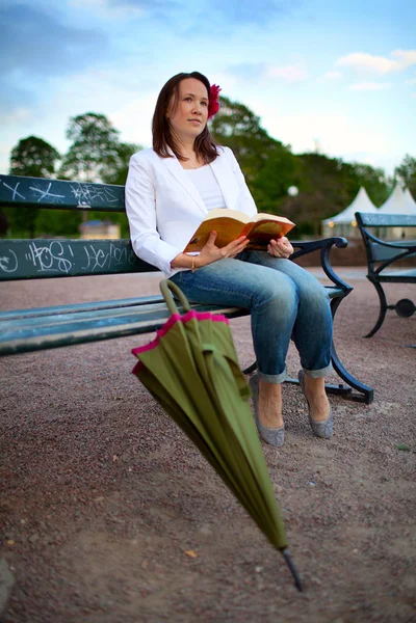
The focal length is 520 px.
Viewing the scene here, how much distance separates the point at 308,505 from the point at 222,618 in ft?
2.34

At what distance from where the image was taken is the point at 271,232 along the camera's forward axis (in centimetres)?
268

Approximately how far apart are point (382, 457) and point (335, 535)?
772 mm

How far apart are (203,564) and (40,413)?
184 cm

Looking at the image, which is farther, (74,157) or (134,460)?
(74,157)

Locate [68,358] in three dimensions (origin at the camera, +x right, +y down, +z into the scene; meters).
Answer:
(-1.27, 0.43, 4.70)

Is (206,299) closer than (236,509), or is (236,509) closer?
(236,509)

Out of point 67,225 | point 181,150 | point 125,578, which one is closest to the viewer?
point 125,578

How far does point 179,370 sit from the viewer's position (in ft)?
5.60

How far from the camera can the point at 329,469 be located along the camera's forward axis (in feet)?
7.81

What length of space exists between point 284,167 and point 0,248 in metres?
41.5

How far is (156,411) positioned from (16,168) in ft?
195

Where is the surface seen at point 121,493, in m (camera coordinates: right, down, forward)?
(-0.37, 0.77, 2.19)

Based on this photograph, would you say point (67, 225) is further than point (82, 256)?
Yes

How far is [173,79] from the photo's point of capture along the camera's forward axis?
120 inches

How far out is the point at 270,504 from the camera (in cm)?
157

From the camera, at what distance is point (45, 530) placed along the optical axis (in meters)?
1.92

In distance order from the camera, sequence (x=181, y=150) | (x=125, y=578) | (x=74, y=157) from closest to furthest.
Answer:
(x=125, y=578), (x=181, y=150), (x=74, y=157)

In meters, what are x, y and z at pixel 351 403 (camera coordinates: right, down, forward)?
(0.90, 0.58, 3.28)

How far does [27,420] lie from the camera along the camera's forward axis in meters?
3.12

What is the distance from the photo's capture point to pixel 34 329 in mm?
1871

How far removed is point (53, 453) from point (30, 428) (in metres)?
0.43

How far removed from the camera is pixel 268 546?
180cm
